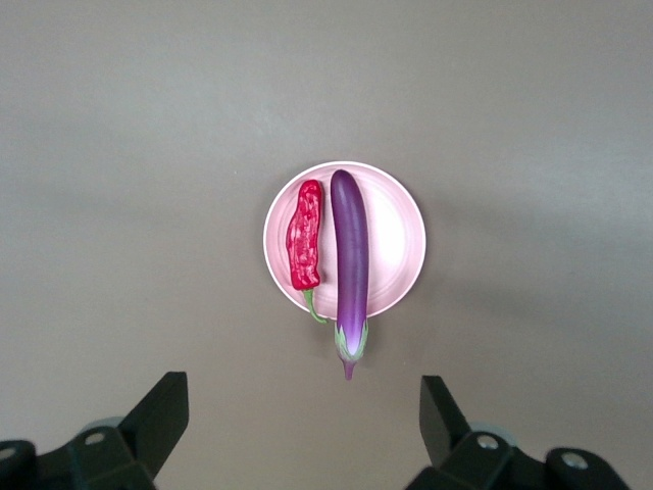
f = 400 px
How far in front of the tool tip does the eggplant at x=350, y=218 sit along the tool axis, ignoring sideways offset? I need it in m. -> Roughly 0.292 metres
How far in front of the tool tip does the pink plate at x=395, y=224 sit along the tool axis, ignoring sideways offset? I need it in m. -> Roughly 0.334 metres
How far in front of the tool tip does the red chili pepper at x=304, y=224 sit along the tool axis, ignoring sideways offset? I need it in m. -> Roughly 0.316 metres
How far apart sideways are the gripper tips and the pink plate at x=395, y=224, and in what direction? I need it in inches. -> 3.6 inches to the right
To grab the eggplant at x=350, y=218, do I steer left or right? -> Right
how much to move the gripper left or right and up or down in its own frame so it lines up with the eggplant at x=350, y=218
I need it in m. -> 0.033 metres to the right, 0.071 metres up
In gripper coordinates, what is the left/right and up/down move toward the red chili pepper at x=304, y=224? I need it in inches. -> 0.8 inches to the left, 2.6 inches up
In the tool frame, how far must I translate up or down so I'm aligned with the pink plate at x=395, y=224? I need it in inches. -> 2.5 inches up
